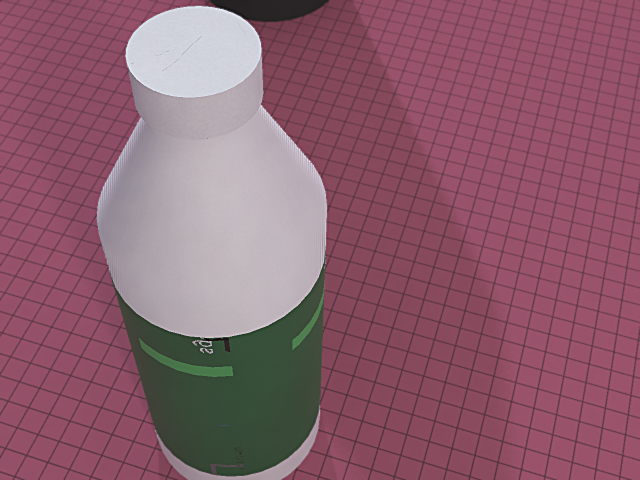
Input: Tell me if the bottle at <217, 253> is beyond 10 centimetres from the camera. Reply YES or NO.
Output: YES
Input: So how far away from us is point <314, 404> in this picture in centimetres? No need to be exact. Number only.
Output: 32
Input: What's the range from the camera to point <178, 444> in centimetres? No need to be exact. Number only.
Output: 31
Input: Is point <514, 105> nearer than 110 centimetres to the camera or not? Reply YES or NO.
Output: YES
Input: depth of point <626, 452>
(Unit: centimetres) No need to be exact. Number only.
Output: 34
